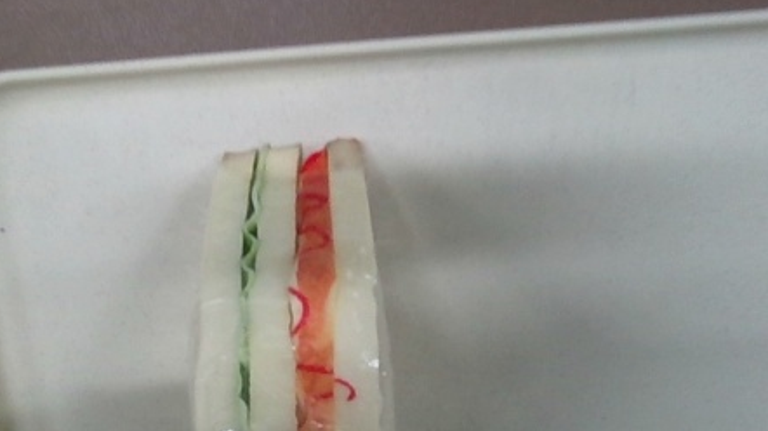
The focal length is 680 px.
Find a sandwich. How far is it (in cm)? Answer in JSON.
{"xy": [292, 426], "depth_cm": 16.5}
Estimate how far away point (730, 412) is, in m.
0.246
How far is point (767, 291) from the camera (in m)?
0.234
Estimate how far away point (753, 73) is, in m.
0.215
